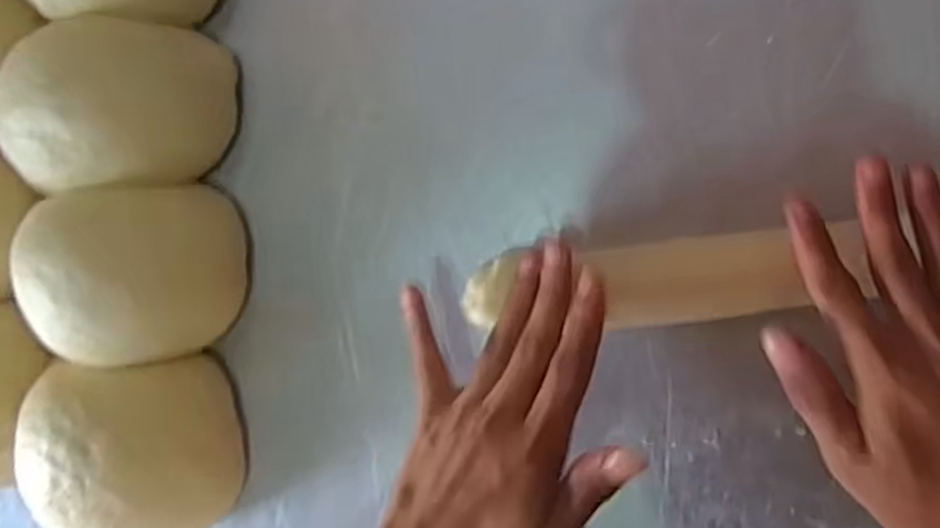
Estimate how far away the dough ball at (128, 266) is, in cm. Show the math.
Edge pixels: (9, 273), (250, 273)
Real size ≈ 12.8 cm
Size in pixels = 250 − 9 = 241 px
Focal length ≈ 730 px
Distance = focal length × real size ÷ size in pixels = 730 × 12.8 ÷ 241 = 38.8 cm
